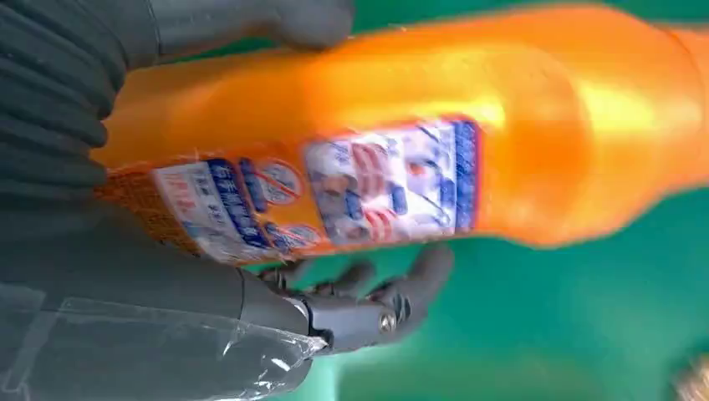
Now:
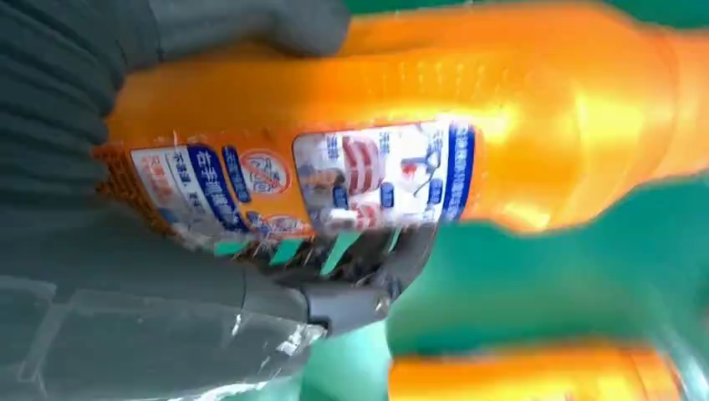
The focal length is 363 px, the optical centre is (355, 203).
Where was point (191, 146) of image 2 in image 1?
moved
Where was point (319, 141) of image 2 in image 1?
moved
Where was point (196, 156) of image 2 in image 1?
moved
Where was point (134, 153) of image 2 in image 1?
moved
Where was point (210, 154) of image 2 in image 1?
moved
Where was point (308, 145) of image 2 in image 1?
moved
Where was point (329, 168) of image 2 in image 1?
moved
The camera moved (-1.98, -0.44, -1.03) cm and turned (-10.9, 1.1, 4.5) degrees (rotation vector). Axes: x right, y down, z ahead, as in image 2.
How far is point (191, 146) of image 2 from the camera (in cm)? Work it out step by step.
Same point in image 1: it moved, so can't triangulate
Estimated depth ≈ 9.8 cm
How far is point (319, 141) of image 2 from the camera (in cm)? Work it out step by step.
Same point in image 1: it moved, so can't triangulate
Estimated depth ≈ 9.6 cm
